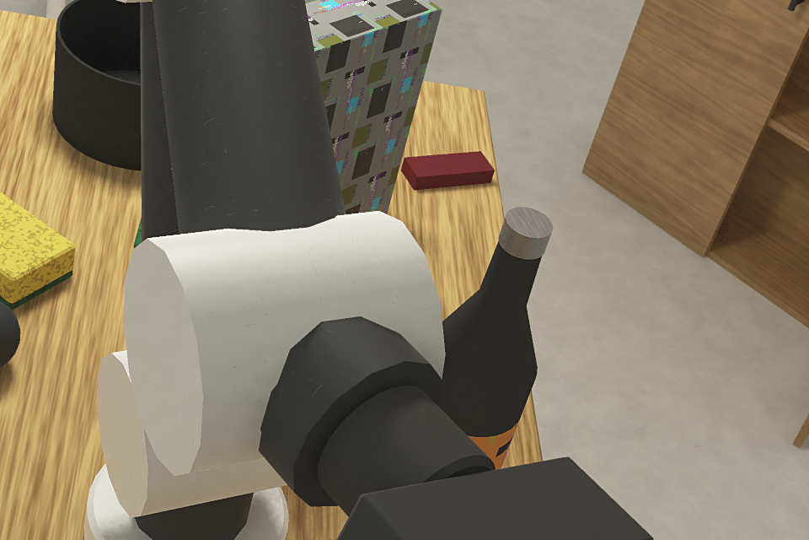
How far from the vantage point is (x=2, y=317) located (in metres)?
1.053

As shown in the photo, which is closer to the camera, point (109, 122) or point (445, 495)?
point (445, 495)

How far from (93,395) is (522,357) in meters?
0.363

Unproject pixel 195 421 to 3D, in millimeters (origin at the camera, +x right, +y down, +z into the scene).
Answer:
(-87, 63, 594)

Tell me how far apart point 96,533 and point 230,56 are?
1.307 feet

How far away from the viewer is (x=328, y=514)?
1047 millimetres

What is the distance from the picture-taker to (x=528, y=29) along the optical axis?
314.6 cm

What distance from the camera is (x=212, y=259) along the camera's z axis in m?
0.605

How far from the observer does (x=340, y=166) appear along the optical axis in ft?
3.740

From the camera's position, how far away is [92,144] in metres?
1.298

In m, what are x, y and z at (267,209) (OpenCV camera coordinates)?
(-0.062, -0.027, 0.642)

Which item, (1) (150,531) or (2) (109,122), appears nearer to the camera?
(1) (150,531)

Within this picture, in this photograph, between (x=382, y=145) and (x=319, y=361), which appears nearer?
(x=319, y=361)

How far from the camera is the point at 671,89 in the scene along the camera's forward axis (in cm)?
254.0

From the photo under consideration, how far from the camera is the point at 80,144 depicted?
1306 mm

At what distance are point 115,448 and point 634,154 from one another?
186.7 centimetres

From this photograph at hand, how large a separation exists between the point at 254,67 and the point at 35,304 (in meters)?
0.527

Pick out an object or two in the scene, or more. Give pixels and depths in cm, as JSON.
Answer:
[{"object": "block", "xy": [447, 170], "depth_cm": 139.1}]
